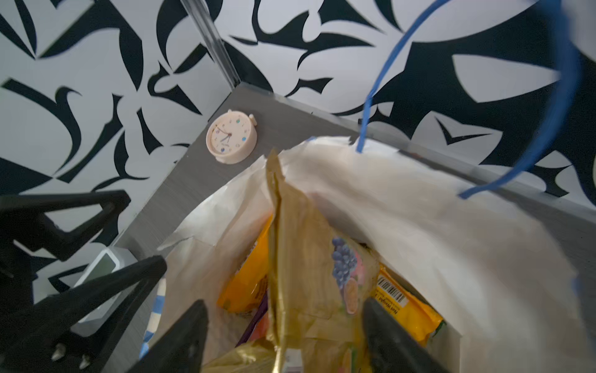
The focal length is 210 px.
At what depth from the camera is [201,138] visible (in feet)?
1.921

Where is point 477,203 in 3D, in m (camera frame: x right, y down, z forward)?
(0.128, 0.009, 0.138)

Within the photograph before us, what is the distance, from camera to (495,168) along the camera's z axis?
0.382 metres

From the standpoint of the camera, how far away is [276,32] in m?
0.438

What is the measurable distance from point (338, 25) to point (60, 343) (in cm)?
46.7

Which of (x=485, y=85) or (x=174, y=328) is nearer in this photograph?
(x=174, y=328)

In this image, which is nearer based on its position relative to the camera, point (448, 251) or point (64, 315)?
point (64, 315)

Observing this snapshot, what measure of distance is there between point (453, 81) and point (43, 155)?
744mm

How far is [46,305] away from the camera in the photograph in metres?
0.112

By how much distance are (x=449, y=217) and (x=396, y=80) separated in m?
0.292

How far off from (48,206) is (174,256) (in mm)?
108

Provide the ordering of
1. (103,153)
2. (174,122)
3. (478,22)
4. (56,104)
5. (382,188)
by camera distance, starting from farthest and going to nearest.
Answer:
(174,122) → (103,153) → (56,104) → (478,22) → (382,188)

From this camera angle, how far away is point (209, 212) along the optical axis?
0.188 meters

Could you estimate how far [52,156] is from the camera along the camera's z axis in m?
0.422

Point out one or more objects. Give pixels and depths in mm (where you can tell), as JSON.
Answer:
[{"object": "cream clock", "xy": [231, 136], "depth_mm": 520}, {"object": "tall gold packet", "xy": [306, 258]}]

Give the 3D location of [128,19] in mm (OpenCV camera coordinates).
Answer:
(-320, -323, 426)

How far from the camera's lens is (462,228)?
16.3 cm

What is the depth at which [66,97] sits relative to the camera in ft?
1.320
